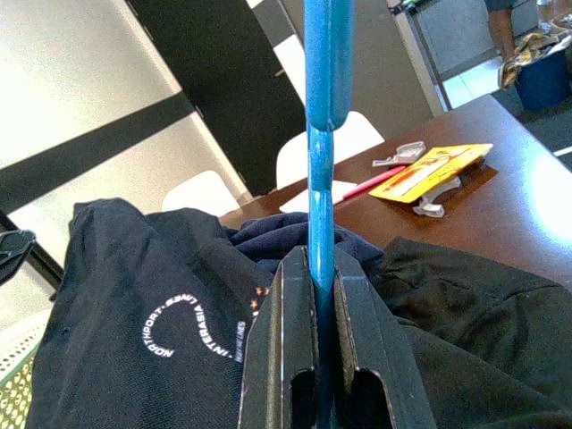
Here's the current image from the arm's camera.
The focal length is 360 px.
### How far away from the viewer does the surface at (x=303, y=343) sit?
69 mm

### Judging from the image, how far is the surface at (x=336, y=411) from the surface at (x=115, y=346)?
153 mm

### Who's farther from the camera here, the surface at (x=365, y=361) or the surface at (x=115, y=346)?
The surface at (x=115, y=346)

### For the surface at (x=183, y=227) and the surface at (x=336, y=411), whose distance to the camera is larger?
The surface at (x=183, y=227)

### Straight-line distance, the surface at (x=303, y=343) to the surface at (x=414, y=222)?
355 mm

